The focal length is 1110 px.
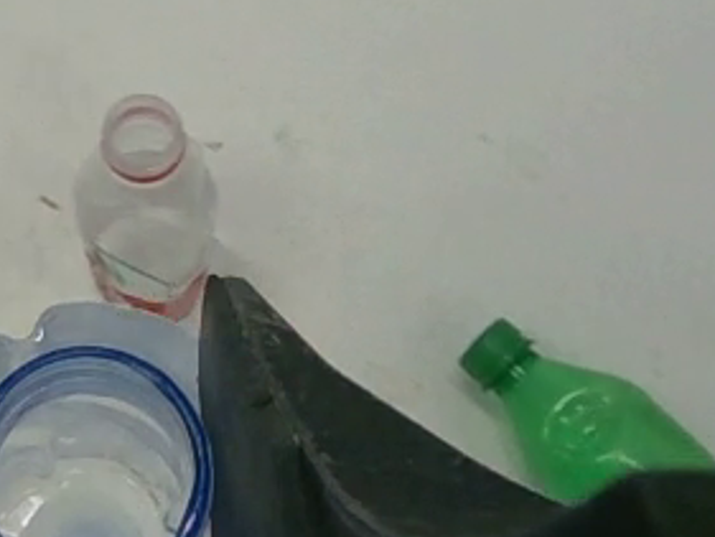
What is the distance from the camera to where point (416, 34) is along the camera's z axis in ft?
2.02

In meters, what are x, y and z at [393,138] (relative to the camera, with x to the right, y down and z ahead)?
(0.017, -0.069, 0.595)

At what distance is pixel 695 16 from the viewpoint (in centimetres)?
63.2

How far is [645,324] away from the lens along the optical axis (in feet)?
1.88

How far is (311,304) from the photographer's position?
562mm

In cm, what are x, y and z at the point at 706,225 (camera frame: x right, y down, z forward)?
(16.6, -2.3, 59.2)

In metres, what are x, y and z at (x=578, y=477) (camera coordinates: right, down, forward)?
(0.088, 0.086, 0.505)

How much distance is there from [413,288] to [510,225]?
60 mm

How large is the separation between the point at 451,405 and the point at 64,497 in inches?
15.50

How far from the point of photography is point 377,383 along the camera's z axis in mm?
552

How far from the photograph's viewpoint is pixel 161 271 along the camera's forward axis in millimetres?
466

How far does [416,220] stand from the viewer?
1.905ft

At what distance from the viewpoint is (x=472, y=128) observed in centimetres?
60.0

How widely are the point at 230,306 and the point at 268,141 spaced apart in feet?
1.54

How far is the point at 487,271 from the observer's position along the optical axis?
0.57m
